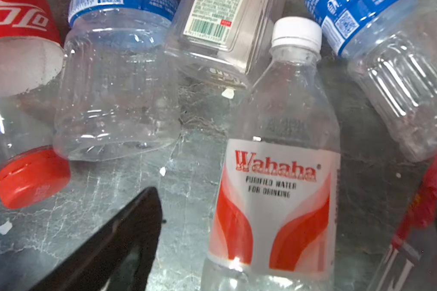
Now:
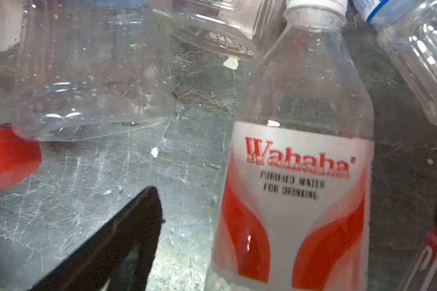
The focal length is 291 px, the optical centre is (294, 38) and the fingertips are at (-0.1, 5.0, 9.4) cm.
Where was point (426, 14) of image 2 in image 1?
[379, 50]
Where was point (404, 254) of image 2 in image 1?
[376, 258]
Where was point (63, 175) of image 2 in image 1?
[85, 192]
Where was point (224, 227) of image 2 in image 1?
[218, 225]
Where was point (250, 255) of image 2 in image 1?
[237, 243]
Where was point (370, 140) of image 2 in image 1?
[336, 152]
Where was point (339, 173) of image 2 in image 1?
[307, 177]
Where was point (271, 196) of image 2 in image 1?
[254, 195]
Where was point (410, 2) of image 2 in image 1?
[368, 40]
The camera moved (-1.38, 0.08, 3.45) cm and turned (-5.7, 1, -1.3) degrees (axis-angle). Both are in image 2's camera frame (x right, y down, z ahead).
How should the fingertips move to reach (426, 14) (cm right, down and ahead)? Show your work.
Match in image 1: (379, 50)
Lens distortion: small
Corrected for the turn = (379, 50) rotated by (5.7, -1, 1.3) degrees = (374, 23)
Shift in x = 374 - 426 = -52 px
Pixels from centre = 374 - 294 = 80 px
Depth = (focal length * move right - pixels from centre * move ahead) / shift = (291 * (-1.38) - 80 * 3.45) / (-52) = (-401.58 - 276) / (-52) = -677.58 / (-52) = 13.0 cm
Right of the camera = (x - centre x) * depth / focal length = (426 - 294) * 13.0 / 291 = 5.9 cm
Down from the camera = (y - centre y) * depth / focal length = (14 - 38) * 13.0 / 291 = -1.1 cm
Offset = (right, down, depth) - fingertips = (5.9, -1.1, 13.0) - (-0.1, 5.0, 9.4) = (6.0, -6.1, 3.6) cm
Between the fingers? no
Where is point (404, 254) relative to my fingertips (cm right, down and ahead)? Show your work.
Match in image 1: (376, 258)
Lens distortion: small
Corrected for the turn = (376, 258) rotated by (5.7, -1, 1.3) degrees = (361, 216)
Shift in x = 361 - 404 = -43 px
Pixels from centre = 361 - 294 = 67 px
Depth = (focal length * move right - pixels from centre * move ahead) / shift = (291 * (-1.38) - 67 * 3.45) / (-43) = (-401.58 - 231.15) / (-43) = -632.73 / (-43) = 14.7 cm
Right of the camera ≈ 5.6 cm
Down from the camera ≈ 10.3 cm
Offset = (right, down, depth) - fingertips = (5.6, 10.3, 14.7) - (-0.1, 5.0, 9.4) = (5.7, 5.3, 5.3) cm
Between the fingers? no
